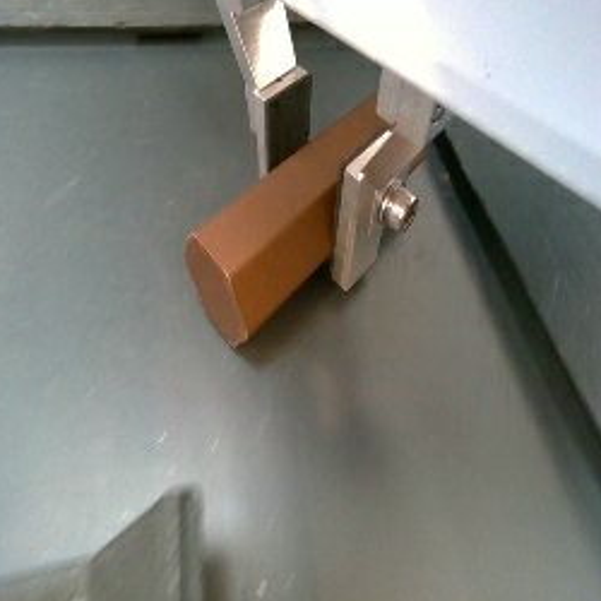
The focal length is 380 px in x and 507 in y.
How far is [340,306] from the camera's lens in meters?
0.143

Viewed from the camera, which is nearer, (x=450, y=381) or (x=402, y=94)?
(x=402, y=94)

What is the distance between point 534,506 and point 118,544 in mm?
118

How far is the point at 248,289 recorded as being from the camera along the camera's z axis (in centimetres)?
11.6

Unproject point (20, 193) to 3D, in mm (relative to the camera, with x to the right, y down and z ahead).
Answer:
(-118, -34, 155)

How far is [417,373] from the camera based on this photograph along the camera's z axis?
134 mm

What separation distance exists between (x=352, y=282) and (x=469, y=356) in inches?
1.88

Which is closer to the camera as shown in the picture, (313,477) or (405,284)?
(313,477)

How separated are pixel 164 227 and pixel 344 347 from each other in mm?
82

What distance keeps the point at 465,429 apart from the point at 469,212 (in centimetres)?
8.1

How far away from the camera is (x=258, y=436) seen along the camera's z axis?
118 millimetres

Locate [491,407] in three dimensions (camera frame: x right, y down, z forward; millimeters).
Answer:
(66, 28, 130)

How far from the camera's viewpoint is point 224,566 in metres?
0.101

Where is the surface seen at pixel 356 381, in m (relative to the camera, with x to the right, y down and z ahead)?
(0.019, 0.021, 0.130)

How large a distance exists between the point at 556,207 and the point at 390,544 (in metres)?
0.110

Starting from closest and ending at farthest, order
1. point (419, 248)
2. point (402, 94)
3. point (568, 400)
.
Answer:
1. point (402, 94)
2. point (568, 400)
3. point (419, 248)

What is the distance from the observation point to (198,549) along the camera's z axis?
0.071 meters

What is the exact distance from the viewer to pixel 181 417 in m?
0.118

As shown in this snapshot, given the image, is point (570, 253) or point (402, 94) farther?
point (570, 253)

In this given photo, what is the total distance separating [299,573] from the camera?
0.102 m

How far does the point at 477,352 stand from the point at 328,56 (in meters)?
0.158

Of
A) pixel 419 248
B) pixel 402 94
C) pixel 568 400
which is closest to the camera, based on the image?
pixel 402 94

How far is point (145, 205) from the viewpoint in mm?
158
